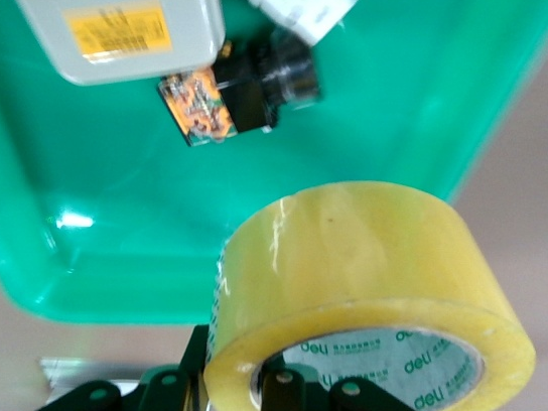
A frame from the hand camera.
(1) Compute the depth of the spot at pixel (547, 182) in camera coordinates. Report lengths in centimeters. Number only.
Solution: 25.5
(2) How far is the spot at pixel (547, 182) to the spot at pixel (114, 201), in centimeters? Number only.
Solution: 27.6
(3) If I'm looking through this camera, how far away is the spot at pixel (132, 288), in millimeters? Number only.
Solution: 287
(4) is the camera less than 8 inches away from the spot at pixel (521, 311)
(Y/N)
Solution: N.
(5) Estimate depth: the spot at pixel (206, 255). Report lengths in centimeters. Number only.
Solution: 28.3
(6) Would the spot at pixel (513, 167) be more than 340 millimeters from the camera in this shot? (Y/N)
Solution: N.
